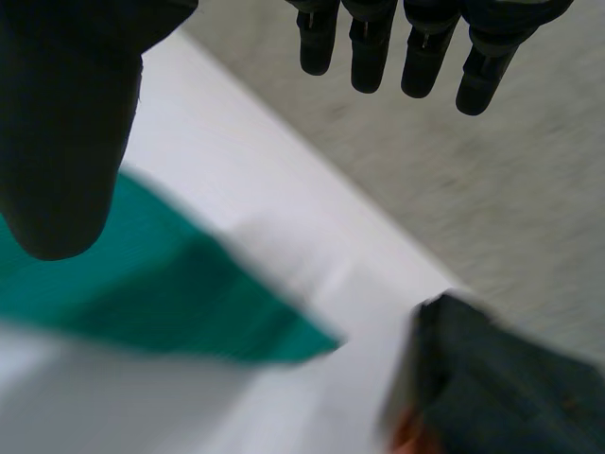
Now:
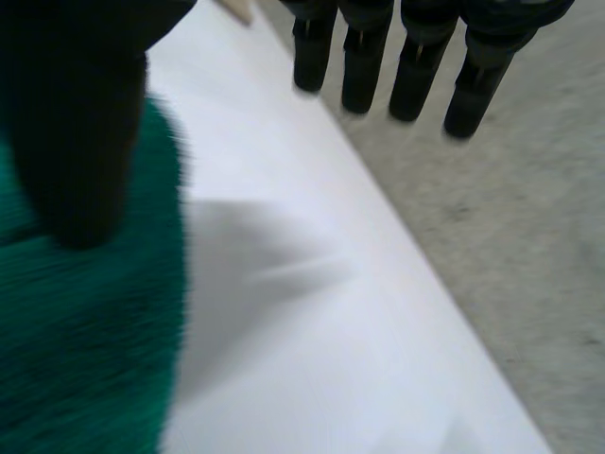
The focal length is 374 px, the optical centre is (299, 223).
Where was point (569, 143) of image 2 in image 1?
[400, 31]
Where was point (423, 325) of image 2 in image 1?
[323, 209]
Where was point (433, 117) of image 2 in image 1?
[293, 34]
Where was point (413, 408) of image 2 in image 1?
[321, 264]
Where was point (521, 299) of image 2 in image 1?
[397, 167]
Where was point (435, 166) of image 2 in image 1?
[306, 78]
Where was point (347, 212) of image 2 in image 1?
[240, 138]
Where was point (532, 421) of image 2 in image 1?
[425, 254]
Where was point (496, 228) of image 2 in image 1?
[366, 117]
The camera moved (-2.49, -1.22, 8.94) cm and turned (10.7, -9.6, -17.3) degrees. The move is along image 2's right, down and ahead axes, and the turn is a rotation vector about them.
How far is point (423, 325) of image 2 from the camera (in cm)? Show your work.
Same point in image 1: (323, 209)
Lens distortion: small
With the camera's turn undone = (323, 209) rotated by (-10.7, 9.6, 17.3) degrees = (380, 297)
Disparity in x = 380 - 423 = -43 px
Pixels from centre = 380 - 299 = 81 px
Depth = (focal length * move right - pixels from centre * move ahead) / disparity = (374 * (-2.49) - 81 * 8.94) / (-43) = (-931.26 - 724.14) / (-43) = -1655.4 / (-43) = 38.5 cm
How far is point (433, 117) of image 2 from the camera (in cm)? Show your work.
Same point in image 1: (293, 34)
Lens distortion: small
With the camera's turn undone = (293, 34) rotated by (-10.7, 9.6, 17.3) degrees = (397, 126)
Disparity in x = 397 - 433 = -36 px
Pixels from centre = 397 - 299 = 98 px
Depth = (focal length * move right - pixels from centre * move ahead) / disparity = (374 * (-2.49) - 98 * 8.94) / (-36) = (-931.26 - 876.12) / (-36) = -1807.38 / (-36) = 50.2 cm
